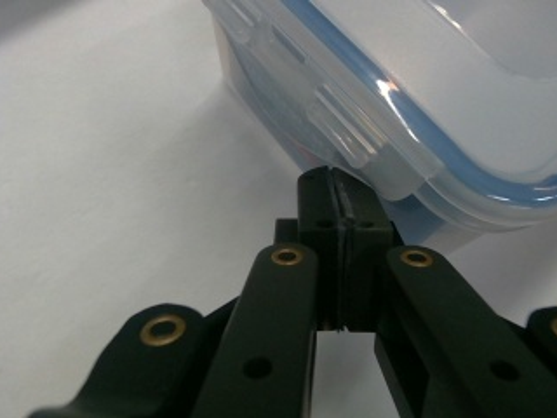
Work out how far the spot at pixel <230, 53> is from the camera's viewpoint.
About 0.135 meters from the camera.
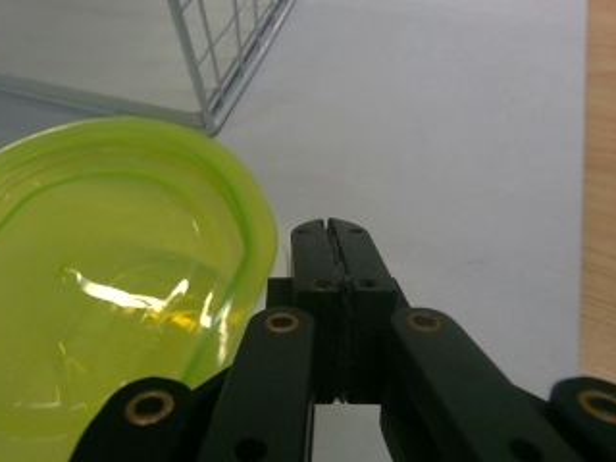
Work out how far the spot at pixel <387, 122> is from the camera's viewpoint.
About 0.210 meters from the camera.
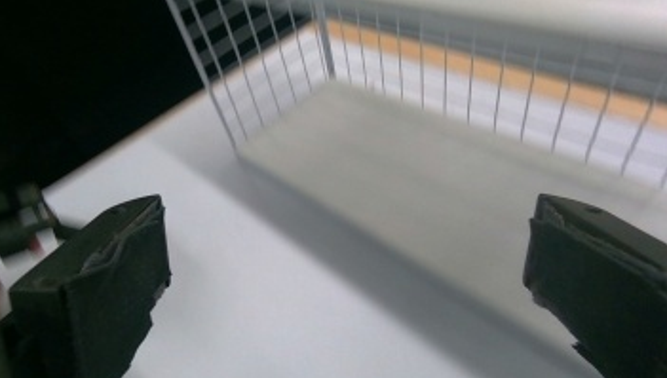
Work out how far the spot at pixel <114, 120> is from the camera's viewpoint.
About 1.224 meters from the camera.
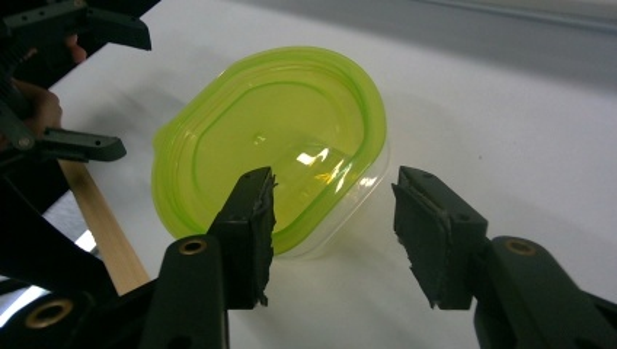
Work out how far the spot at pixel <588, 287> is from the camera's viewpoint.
About 0.122 meters from the camera.
